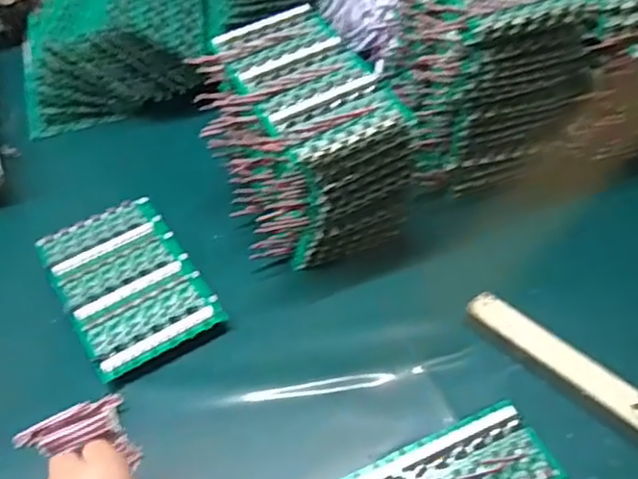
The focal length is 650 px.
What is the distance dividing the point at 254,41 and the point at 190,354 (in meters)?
0.287

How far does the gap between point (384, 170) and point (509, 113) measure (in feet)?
0.481

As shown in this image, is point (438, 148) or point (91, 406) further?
point (438, 148)

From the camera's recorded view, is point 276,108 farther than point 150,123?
No

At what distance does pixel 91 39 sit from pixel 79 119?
111 mm

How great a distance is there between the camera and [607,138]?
66.7cm

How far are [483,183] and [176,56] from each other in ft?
1.166

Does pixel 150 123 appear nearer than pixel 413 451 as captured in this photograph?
No

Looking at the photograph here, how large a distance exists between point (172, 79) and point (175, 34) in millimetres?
48

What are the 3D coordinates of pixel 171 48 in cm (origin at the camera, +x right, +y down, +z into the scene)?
(-15.9, -20.6, 70.1)

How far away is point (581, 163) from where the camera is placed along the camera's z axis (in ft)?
2.230

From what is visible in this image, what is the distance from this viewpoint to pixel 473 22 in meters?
0.542

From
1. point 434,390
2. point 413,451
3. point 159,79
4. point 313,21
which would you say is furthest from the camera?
point 159,79

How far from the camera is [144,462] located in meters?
0.476

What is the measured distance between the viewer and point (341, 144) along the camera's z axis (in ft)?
1.695

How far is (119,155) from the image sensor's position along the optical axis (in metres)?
0.722

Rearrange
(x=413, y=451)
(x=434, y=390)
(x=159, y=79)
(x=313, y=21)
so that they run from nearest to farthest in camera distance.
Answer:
(x=413, y=451) → (x=434, y=390) → (x=313, y=21) → (x=159, y=79)

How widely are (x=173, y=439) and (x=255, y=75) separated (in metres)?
0.308

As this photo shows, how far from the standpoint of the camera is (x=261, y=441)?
1.643ft

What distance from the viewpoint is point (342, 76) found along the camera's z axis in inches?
21.99

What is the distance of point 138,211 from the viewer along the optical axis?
2.104ft

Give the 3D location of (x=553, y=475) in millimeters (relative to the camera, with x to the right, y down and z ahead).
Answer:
(162, 162, 446)

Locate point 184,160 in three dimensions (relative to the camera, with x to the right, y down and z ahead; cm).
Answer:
(-14.6, -8.6, 70.2)
